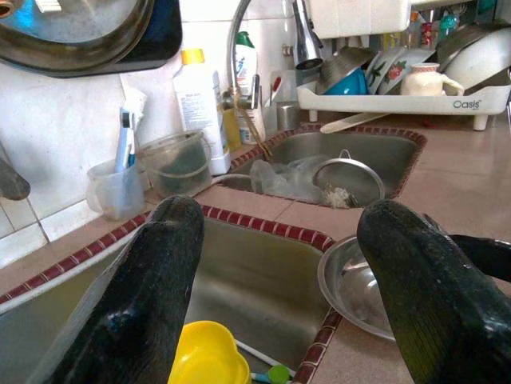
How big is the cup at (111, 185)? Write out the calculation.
True size ≈ 9.7 cm
Edges: (105, 163), (122, 219)
Size in the image = sqrt((122 - 105)^2 + (219 - 163)^2) = 59 px
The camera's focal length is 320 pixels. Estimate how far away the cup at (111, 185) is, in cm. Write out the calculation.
Distance = focal length * true size / size in the image = 320 * 9.7 / 59 = 52.6 cm
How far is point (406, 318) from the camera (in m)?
0.076
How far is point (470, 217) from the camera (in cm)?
40.5
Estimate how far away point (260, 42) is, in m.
0.823
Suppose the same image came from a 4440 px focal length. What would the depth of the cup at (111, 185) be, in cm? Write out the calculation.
Distance = focal length * true size / size in the image = 4440 * 9.7 / 59 = 730.0 cm
